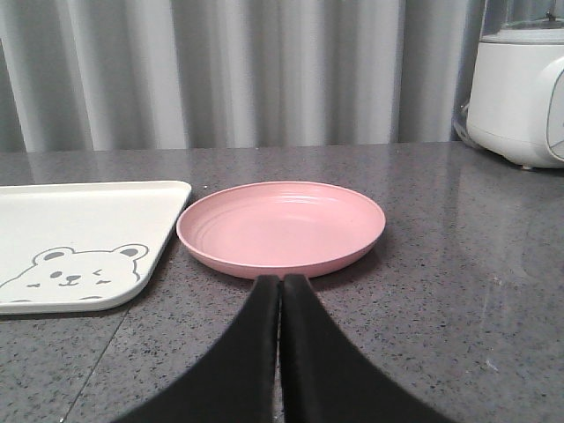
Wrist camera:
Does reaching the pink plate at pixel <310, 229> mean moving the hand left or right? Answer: The side of the gripper that the pink plate at pixel <310, 229> is on is the right.
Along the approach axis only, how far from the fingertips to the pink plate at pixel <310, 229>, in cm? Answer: Measured along the approach axis, the fingertips are short of the pink plate at pixel <310, 229> by 29.3 cm.
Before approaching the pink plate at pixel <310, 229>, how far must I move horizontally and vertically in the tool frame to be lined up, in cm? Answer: To center the pink plate at pixel <310, 229> on the tool axis, the gripper moves 3.1 cm to the right and 11.5 cm down.
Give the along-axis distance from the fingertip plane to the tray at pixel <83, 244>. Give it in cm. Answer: Along the tool axis, the tray at pixel <83, 244> sits beyond the tool tip by 27.8 cm.
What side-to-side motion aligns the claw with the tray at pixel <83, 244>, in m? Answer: The lateral move that lines the hand up with the tray at pixel <83, 244> is 0.187 m to the left.
